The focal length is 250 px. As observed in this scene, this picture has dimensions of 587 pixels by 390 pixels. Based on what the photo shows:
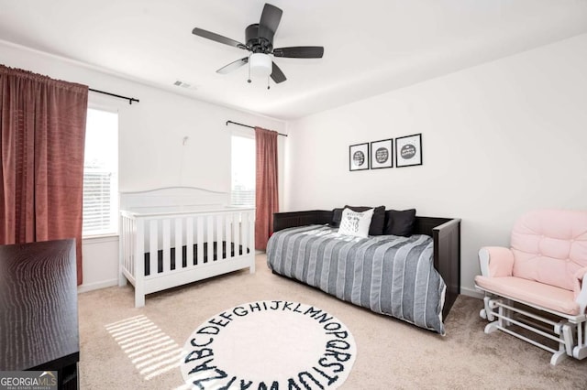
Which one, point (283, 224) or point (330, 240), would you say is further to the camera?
point (283, 224)

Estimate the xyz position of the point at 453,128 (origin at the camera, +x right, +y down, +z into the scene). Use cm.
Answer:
(178, -74, 282)

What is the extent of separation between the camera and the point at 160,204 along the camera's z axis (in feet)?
10.5

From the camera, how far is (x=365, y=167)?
361 cm

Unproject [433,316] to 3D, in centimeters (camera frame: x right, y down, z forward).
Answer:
(102, 88, 185)

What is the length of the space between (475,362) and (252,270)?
2.38 m

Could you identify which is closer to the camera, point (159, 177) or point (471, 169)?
point (471, 169)

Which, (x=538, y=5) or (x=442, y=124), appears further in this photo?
(x=442, y=124)

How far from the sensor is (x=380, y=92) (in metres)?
3.38

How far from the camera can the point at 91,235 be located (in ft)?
9.03

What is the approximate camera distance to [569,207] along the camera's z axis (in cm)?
219

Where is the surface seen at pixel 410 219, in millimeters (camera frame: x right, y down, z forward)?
(1361, 283, 2959)

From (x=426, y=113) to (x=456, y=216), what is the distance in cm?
126

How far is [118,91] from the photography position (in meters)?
2.92

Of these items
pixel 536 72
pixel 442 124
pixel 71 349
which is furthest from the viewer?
pixel 442 124

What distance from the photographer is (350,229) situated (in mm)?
3023

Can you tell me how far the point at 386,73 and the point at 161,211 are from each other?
315 cm

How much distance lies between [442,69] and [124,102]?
3.60 m

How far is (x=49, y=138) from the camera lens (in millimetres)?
2439

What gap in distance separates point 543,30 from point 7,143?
4657mm

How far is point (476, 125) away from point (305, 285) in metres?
2.52

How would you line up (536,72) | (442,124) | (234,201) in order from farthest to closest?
1. (234,201)
2. (442,124)
3. (536,72)

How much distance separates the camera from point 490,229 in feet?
8.45
